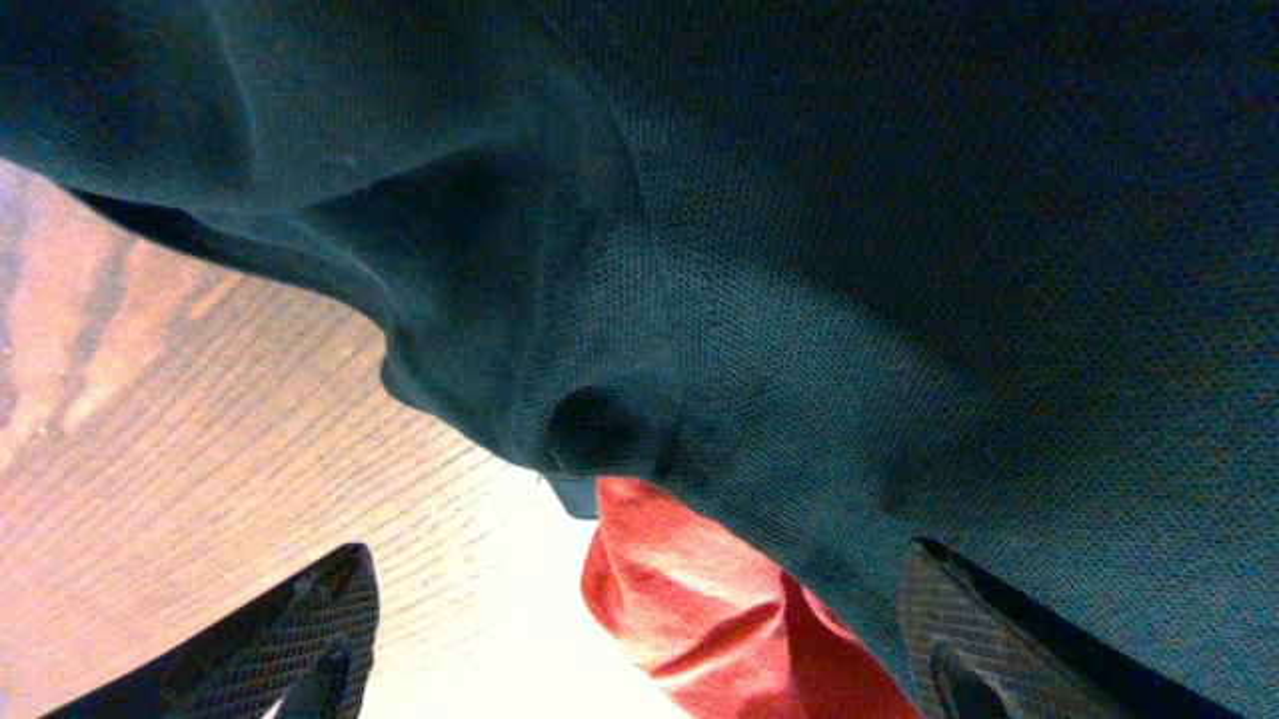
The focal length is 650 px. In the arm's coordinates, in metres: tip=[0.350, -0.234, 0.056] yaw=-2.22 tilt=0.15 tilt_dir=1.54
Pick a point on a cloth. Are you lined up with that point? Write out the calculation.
Cloth: at (740, 642)
Going straight down, the gripper lands at: (649, 490)
Offset right in the picture ≈ 0.019 m
Offset up in the picture ≈ -0.036 m
Picture right, in the arm's axes = (cos(yaw), sin(yaw)) = (cos(-2.22), sin(-2.22)) = (-0.605, -0.797)
Picture up, in the arm's axes = (-sin(yaw), cos(yaw)) = (0.797, -0.605)
Move = offset right · picture right + offset up · picture up = 0.019 · (-0.605, -0.797) + (-0.036) · (0.797, -0.605) = (-0.040, 0.007) m
Target = tip + move = (0.350, -0.234) + (-0.040, 0.007) = (0.310, -0.227) m
Distance to move = √((-0.040)² + 0.007²) = 0.041 m
Lined up (within 0.02 m)? 0.041 ≥ 0.02, so no
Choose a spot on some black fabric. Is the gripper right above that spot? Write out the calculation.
Black fabric: at (820, 260)
Going straight down, the gripper lands at: (649, 490)
Offset right in the picture ≈ 0.023 m
Offset up in the picture ≈ 0.044 m
Picture right, in the arm's axes = (cos(yaw), sin(yaw)) = (cos(-2.22), sin(-2.22)) = (-0.605, -0.797)
Picture up, in the arm's axes = (-sin(yaw), cos(yaw)) = (0.797, -0.605)
Move = offset right · picture right + offset up · picture up = 0.023 · (-0.605, -0.797) + 0.044 · (0.797, -0.605) = (0.021, -0.045) m
Target = tip + move = (0.350, -0.234) + (0.021, -0.045) = (0.371, -0.279) m
Distance to move = √(0.021² + (-0.045)²) = 0.050 m
Lined up (within 0.02 m)? 0.050 ≥ 0.02, so no
